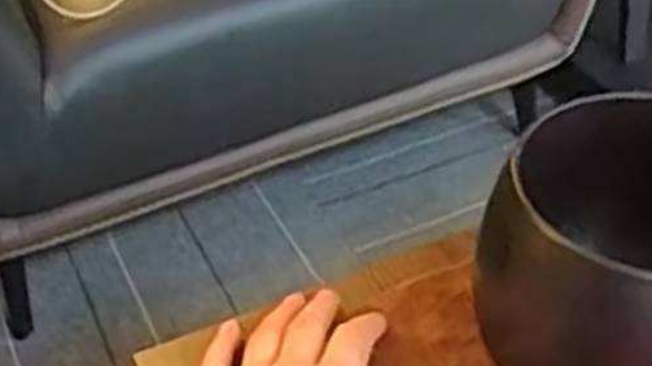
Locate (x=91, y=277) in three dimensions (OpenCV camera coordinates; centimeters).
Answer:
(-31.0, 12.4, 136.7)

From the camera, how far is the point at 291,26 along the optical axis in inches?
48.01

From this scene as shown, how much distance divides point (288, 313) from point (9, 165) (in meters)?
0.739

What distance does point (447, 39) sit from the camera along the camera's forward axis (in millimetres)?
1343

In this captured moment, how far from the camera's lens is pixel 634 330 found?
422 mm

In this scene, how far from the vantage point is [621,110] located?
490mm

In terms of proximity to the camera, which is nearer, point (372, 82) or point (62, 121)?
point (62, 121)

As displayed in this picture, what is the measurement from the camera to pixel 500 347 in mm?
491

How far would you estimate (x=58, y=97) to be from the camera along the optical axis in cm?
113.2

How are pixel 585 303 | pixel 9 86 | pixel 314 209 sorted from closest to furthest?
1. pixel 585 303
2. pixel 9 86
3. pixel 314 209

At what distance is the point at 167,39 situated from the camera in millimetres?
1128

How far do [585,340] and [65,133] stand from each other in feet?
2.722

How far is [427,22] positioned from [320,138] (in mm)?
210

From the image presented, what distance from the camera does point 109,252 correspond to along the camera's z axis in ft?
4.449

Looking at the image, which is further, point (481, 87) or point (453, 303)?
point (481, 87)

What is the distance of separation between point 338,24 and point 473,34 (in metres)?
0.207

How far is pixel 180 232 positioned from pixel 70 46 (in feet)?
1.078

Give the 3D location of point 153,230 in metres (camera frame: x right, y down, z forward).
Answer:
(-0.227, 0.062, 1.362)

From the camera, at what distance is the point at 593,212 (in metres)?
0.527

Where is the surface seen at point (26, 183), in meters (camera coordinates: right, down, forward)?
(-0.347, 0.001, 1.201)

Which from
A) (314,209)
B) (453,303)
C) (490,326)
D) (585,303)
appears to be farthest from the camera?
(314,209)

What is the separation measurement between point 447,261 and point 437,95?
784 millimetres
